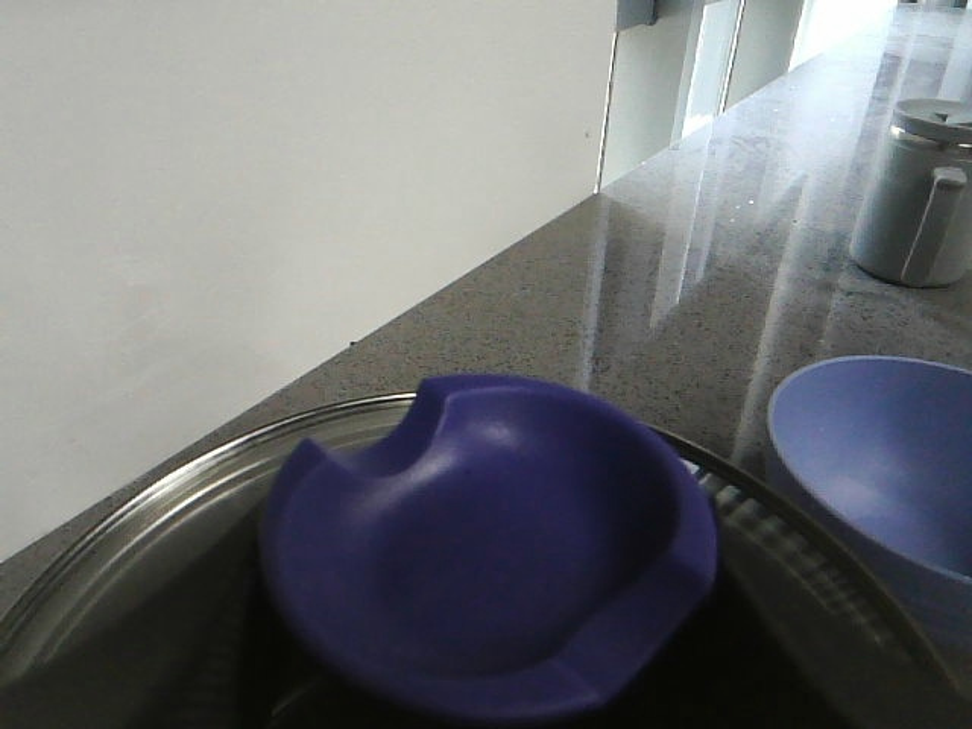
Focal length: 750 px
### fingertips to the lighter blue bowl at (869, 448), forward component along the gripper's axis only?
Roughly 9.4 in

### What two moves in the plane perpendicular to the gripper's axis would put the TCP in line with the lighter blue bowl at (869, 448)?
Right: 7.8 in, down: 4.6 in

